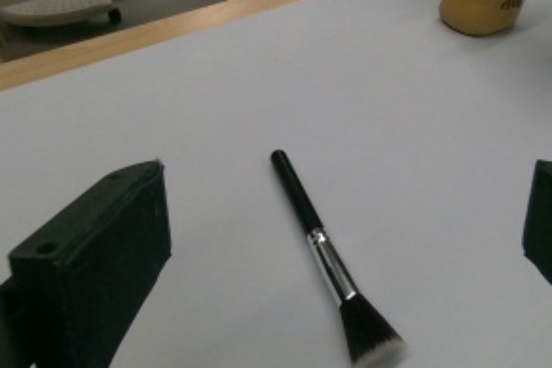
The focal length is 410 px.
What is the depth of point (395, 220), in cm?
25.2
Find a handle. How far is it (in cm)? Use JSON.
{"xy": [293, 188], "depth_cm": 25.9}
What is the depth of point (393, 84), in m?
0.36
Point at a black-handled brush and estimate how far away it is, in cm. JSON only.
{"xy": [374, 340], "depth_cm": 19.0}
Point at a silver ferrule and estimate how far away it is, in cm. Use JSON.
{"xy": [344, 291], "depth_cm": 21.0}
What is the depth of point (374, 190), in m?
0.27
